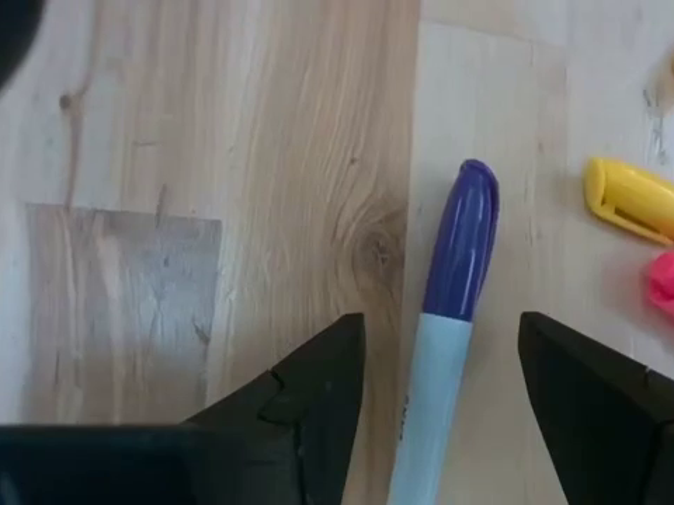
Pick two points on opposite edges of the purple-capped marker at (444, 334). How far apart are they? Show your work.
Actual size ≈ 1.2 cm
Edges: (417, 329), (469, 340)
Size in pixels = √((469 - 417)² + (340 - 329)²) = 53 px
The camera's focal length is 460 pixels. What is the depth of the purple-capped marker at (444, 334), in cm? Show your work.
Distance from the camera = focal length · actual size / size in pixels = 460 · 1.2 / 53 = 10.4 cm
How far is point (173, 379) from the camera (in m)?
0.099
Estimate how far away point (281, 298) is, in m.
0.105
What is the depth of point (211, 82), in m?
0.107
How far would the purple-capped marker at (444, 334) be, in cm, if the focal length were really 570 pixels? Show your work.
Distance from the camera = focal length · actual size / size in pixels = 570 · 1.2 / 53 = 12.9 cm
